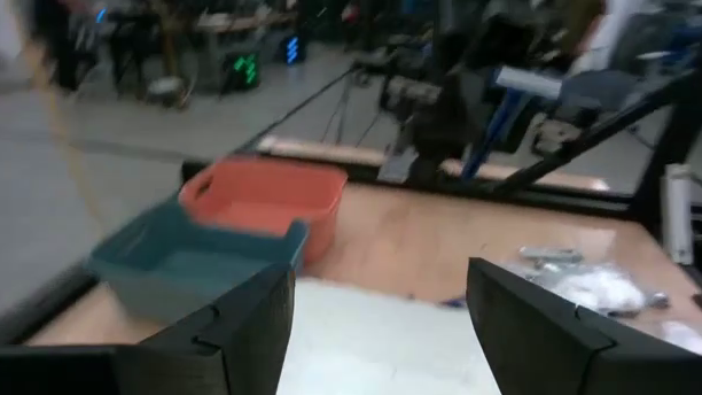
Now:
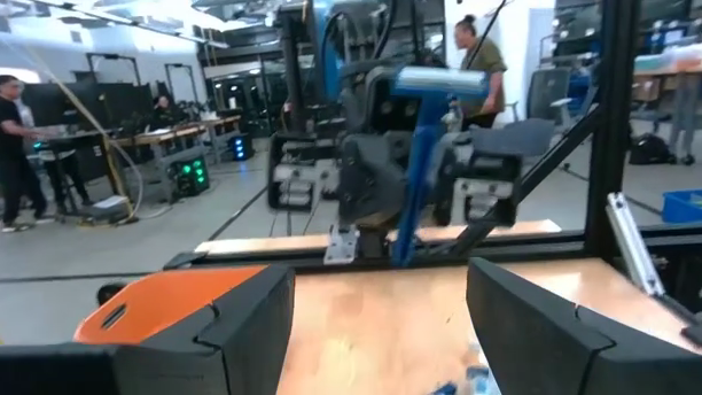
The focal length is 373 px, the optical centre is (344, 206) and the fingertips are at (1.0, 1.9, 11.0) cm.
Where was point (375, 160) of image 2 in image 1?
[470, 96]
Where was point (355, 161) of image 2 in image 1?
[444, 90]
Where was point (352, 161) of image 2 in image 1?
[441, 90]
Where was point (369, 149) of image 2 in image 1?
[468, 85]
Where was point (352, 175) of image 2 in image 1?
[441, 104]
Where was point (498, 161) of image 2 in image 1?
[576, 112]
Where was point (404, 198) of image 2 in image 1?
[481, 135]
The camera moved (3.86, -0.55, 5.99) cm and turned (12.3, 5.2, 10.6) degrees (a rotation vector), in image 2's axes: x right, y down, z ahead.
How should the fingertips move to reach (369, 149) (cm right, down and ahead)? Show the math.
In image 1: (468, 85)
Lens distortion: small
Corrected for the turn = (468, 85) rotated by (-12.3, -5.2, -10.6) degrees = (411, 154)
Disparity in x = 411 − 369 = 42 px
Pixels from centre = 411 − 344 = 67 px
Depth = (focal length × move right − pixels from centre × move ahead) / disparity = (373 × 3.86 − 67 × 5.99) / 42 = (1439.78 − 401.33) / 42 = 1038.45 / 42 = 24.7 cm
Right of the camera = (x − centre x) × depth / focal length = (369 − 344) × 24.7 / 373 = 1.7 cm
Down from the camera = (y − centre y) × depth / focal length = (149 − 206) × 24.7 / 373 = -3.8 cm
From the fingertips = (right, down, depth) − fingertips = (1.7, -3.8, 24.7) − (1.0, 1.9, 11.0) = (0.7, -5.7, 13.7) cm
If I closed now, would that point be between the fingertips? no
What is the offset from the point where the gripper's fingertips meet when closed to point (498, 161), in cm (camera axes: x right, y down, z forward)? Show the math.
In image 1: (576, 112)
Lens distortion: small, but there's too little parallax to triangulate reliably
Depth by eye ≈ 27.8 cm
Right of the camera = (x − centre x) × depth / focal length = (498 − 344) × 27.8 / 373 = 11.5 cm
Down from the camera = (y − centre y) × depth / focal length = (161 − 206) × 27.8 / 373 = -3.4 cm
From the fingertips = (right, down, depth) − fingertips = (11.5, -3.4, 27.8) − (1.0, 1.9, 11.0) = (10.5, -5.3, 16.8) cm
If I closed now, would that point be between the fingertips? no
